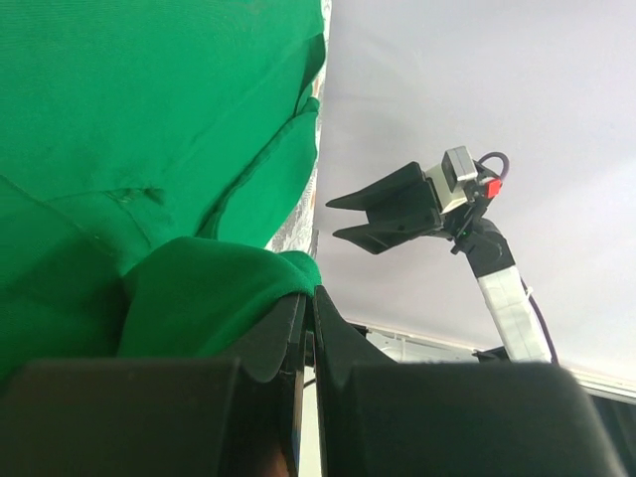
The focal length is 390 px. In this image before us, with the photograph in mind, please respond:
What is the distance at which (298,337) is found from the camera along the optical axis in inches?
3.63

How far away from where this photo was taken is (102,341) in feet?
0.535

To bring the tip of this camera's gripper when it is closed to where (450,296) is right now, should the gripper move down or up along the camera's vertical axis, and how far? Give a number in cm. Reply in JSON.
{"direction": "down", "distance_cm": 11.0}

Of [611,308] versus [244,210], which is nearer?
[244,210]

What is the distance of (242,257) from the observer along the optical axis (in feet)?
0.462

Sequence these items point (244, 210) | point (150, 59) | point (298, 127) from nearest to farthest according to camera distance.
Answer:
1. point (150, 59)
2. point (244, 210)
3. point (298, 127)

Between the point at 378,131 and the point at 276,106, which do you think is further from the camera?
the point at 378,131

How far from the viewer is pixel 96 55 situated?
0.138m

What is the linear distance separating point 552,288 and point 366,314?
0.429 m

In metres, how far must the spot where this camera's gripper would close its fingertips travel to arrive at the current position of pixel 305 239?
0.623

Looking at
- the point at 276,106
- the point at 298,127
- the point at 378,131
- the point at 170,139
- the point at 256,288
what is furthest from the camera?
the point at 378,131

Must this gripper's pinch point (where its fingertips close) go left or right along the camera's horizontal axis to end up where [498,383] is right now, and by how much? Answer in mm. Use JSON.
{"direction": "right", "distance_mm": 17}

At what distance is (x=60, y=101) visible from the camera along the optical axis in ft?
0.410

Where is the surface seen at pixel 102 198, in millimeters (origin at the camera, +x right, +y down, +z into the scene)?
(-80, -17, 149)

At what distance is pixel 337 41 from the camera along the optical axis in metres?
0.631

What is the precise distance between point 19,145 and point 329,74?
619mm

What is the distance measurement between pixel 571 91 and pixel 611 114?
76 mm

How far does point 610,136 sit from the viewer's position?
2.077ft

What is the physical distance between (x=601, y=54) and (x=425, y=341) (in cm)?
67.9

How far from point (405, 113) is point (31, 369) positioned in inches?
28.37

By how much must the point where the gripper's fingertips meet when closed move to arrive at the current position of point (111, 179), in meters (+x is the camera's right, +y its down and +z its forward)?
(-0.078, -0.043, 0.005)

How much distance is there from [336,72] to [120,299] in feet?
1.952

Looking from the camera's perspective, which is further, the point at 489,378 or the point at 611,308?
the point at 611,308

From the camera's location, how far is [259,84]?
31.1cm

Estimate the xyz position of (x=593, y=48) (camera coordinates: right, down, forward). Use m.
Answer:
(0.421, -0.288, 0.571)

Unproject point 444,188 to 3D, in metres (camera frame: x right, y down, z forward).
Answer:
(0.164, -0.066, 0.475)

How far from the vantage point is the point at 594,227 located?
0.731 meters
